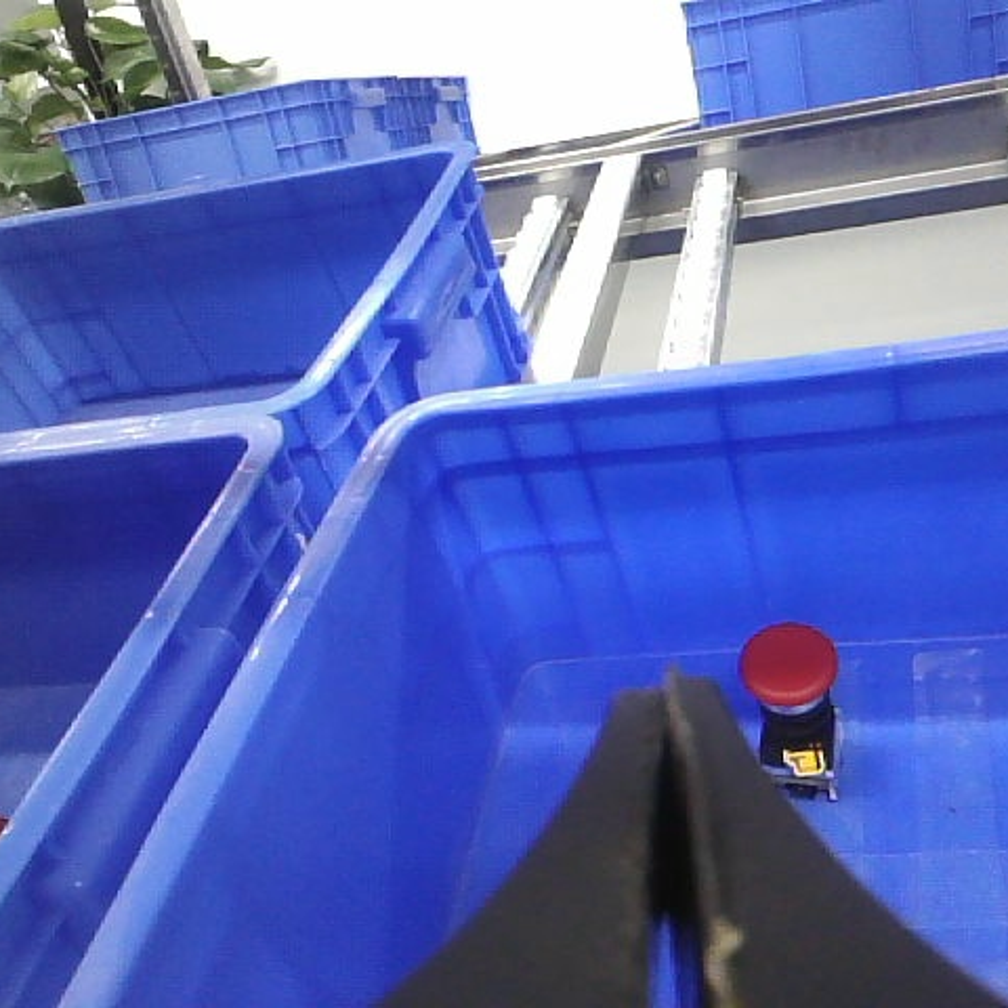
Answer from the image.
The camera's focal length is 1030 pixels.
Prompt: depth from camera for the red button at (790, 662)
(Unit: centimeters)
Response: Around 40.2 centimeters.

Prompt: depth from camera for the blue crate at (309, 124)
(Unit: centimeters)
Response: Around 147.0 centimeters.

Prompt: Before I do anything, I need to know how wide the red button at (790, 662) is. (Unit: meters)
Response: I'd estimate 0.037 meters.

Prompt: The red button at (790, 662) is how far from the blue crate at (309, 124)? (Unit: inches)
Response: It comes to 52.1 inches.

